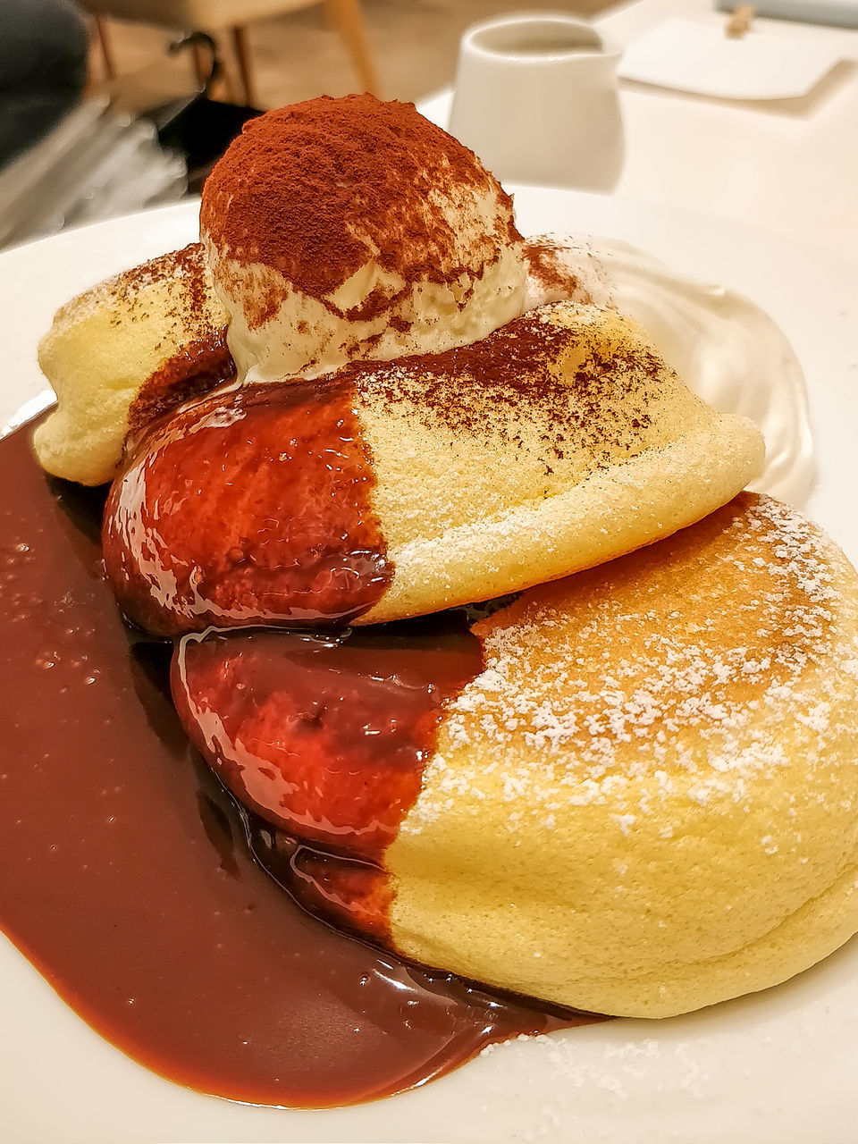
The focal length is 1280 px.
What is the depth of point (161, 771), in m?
0.225
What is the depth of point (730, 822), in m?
0.192
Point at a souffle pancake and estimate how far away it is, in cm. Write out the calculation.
Pixel: (419, 481)
Endpoints: (107, 544), (748, 421)
Size in pixels = sqrt((748 - 107)^2 + (544 - 421)^2) = 653 px
Actual size ≈ 10.7 cm
Distance = focal length * actual size / size in pixels = 1280 * 10.7 / 653 = 21.0 cm
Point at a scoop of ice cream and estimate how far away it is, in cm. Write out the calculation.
Pixel: (356, 239)
Endpoints: (200, 228), (521, 248)
Size in pixels = sqrt((521 - 200)^2 + (248 - 228)^2) = 322 px
Actual size ≈ 5.4 cm
Distance = focal length * actual size / size in pixels = 1280 * 5.4 / 322 = 21.5 cm
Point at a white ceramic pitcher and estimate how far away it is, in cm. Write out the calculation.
Pixel: (542, 102)
Endpoints: (477, 24), (612, 189)
Size in pixels = sqrt((612 - 477)^2 + (189 - 24)^2) = 213 px
Actual size ≈ 5.5 cm
Distance = focal length * actual size / size in pixels = 1280 * 5.5 / 213 = 33.1 cm
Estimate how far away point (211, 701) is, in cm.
21.1
